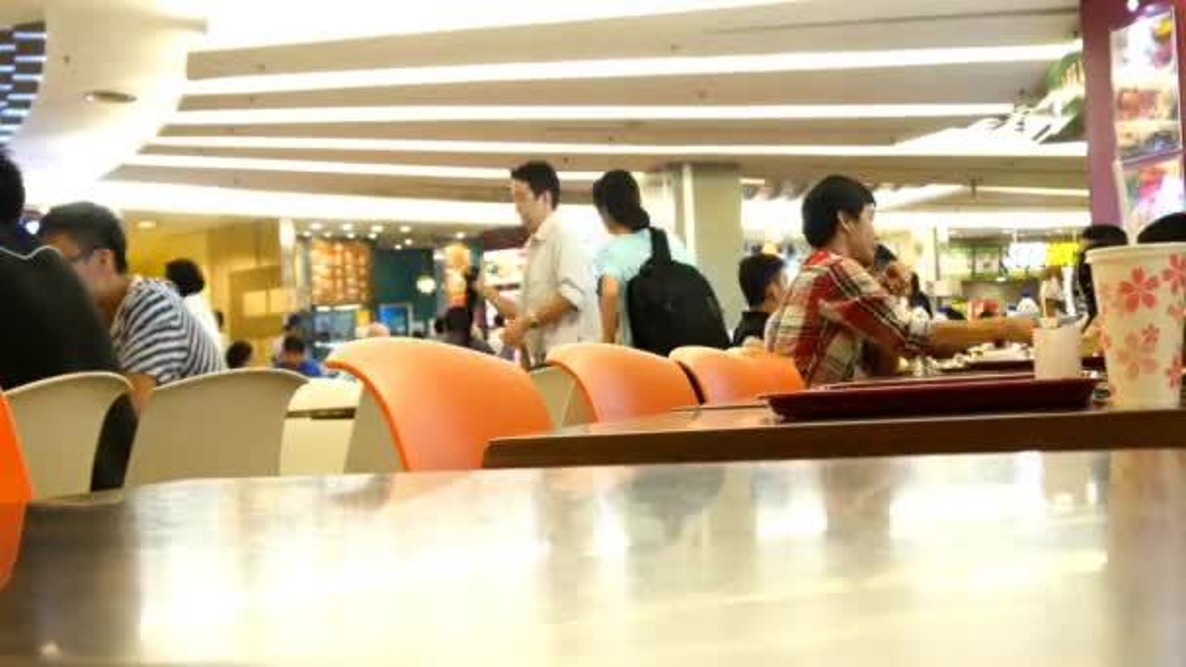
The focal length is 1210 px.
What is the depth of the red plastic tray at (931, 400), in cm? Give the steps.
Opposite edges: (768, 404), (1093, 391)
Real size: about 29.0 cm
Size in pixels = sqrt((1093 - 768)^2 + (404 - 391)^2) = 325 px
Distance = focal length * real size / size in pixels = 1210 * 29.0 / 325 = 108.0 cm
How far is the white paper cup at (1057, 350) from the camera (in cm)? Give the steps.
Opposite edges: (1057, 327), (1057, 378)
Real size: about 6.0 cm
Size in pixels = 378 - 327 = 51 px
Distance = focal length * real size / size in pixels = 1210 * 6.0 / 51 = 142.4 cm
